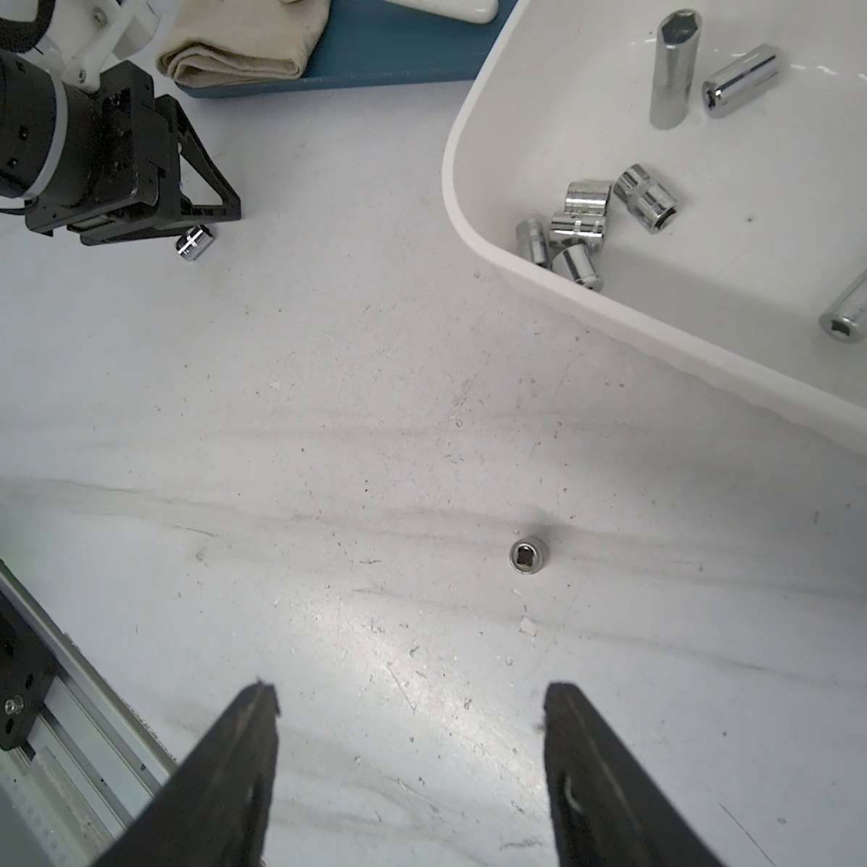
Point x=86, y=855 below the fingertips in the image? yes
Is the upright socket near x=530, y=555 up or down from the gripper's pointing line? down
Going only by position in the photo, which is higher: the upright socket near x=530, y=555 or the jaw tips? the upright socket near x=530, y=555
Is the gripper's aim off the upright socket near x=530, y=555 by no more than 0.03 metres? no
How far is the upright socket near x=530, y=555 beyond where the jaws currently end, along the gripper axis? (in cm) 11.3 centimetres
